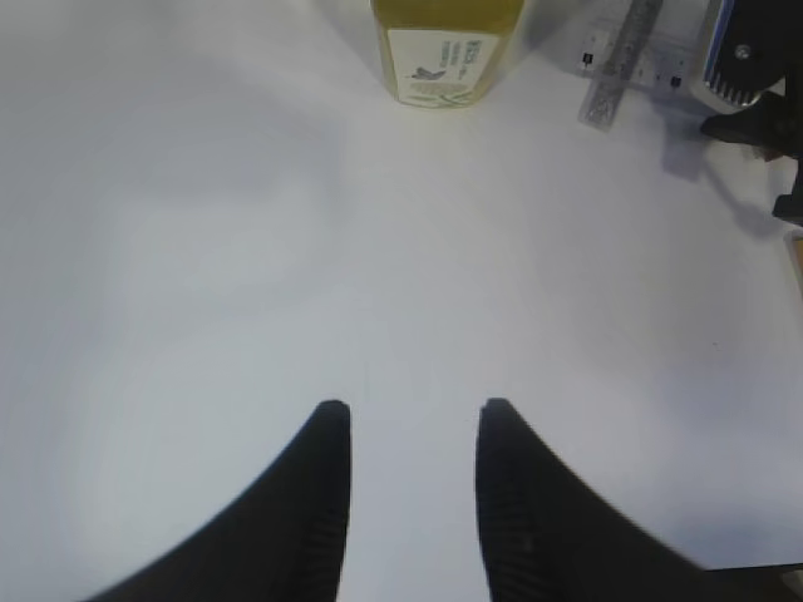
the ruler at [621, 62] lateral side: right
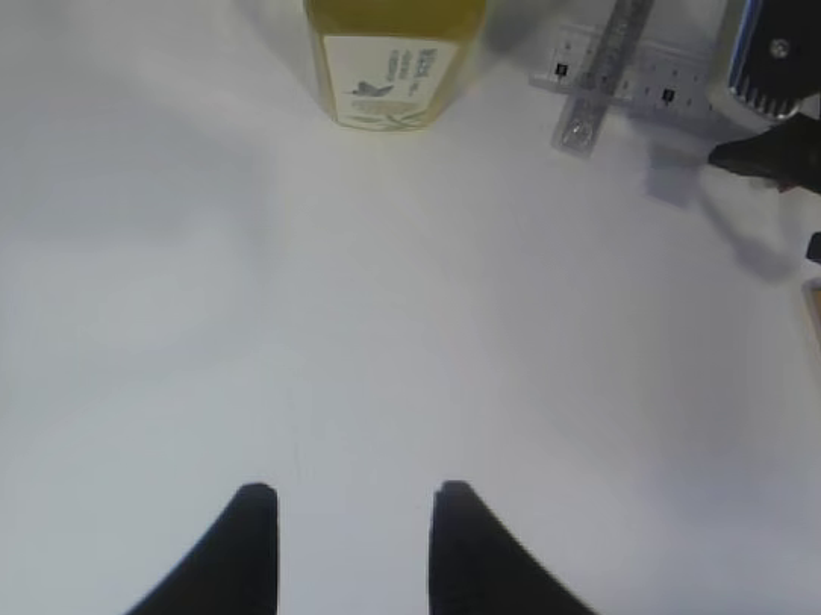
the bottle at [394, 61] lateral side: right
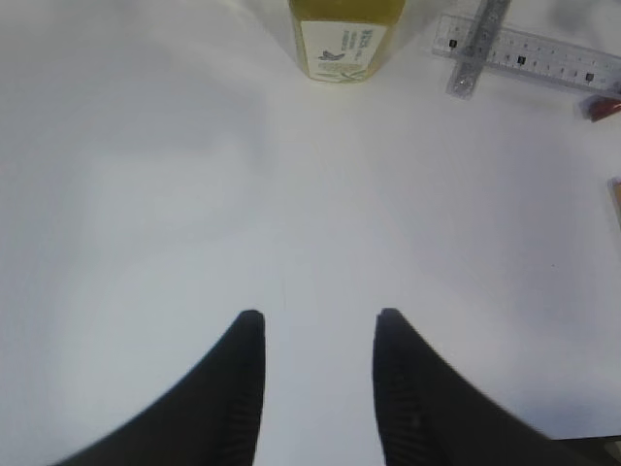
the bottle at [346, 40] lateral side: right
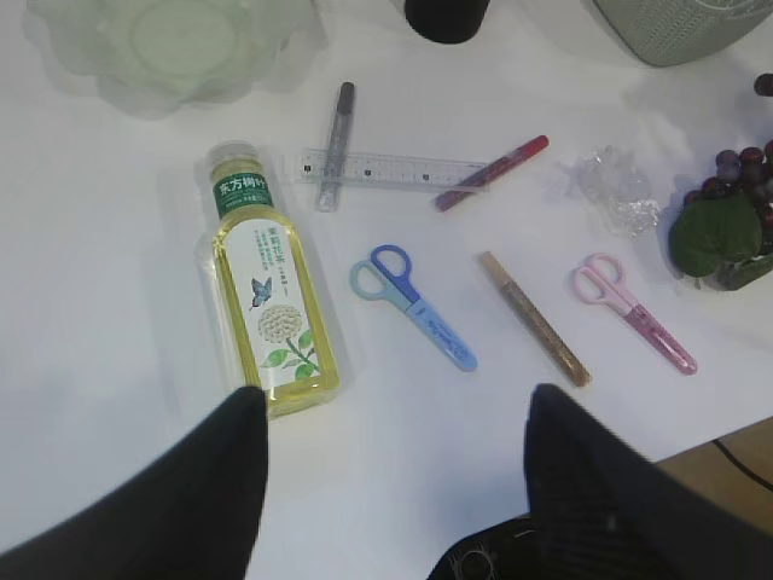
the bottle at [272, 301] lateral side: left
